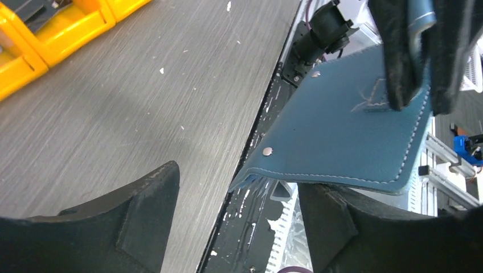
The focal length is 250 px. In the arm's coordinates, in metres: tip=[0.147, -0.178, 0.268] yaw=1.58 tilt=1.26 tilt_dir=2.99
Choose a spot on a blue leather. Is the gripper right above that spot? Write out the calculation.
Blue leather: pixel (344, 142)
Where the gripper would land: (166, 203)
Offset right in the picture ≈ 0.029 m
Offset up in the picture ≈ 0.003 m
Picture right, in the arm's axes = (cos(yaw), sin(yaw)) = (cos(1.58), sin(1.58)) = (-0.009, 1.000)
Picture up, in the arm's axes = (-sin(yaw), cos(yaw)) = (-1.000, -0.009)
Move = offset right · picture right + offset up · picture up = 0.029 · (-0.009, 1.000) + 0.003 · (-1.000, -0.009) = (-0.003, 0.029) m
Target = tip + move = (0.147, -0.178) + (-0.003, 0.029) = (0.144, -0.149) m
Length of the move = √((-0.003)² + 0.029²) = 0.029 m
Lined up (within 0.02 m)? 0.029 ≥ 0.02, so no
